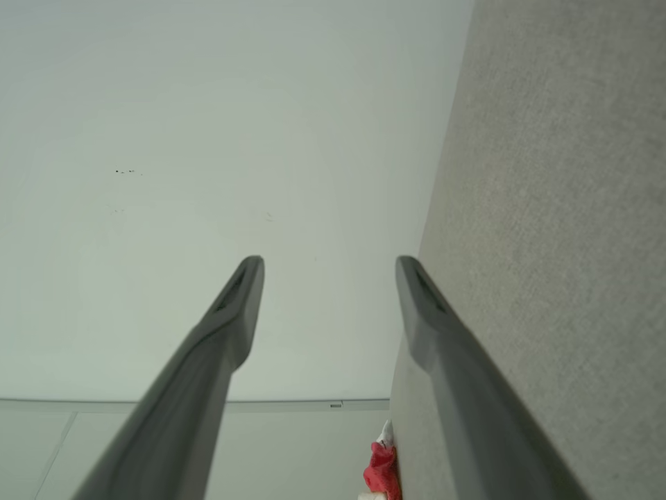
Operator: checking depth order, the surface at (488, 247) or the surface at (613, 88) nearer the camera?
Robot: The surface at (613, 88)
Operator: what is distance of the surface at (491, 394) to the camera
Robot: About 6.6 centimeters
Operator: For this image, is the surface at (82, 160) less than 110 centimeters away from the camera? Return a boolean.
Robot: True
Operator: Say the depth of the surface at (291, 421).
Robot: About 100.9 centimeters
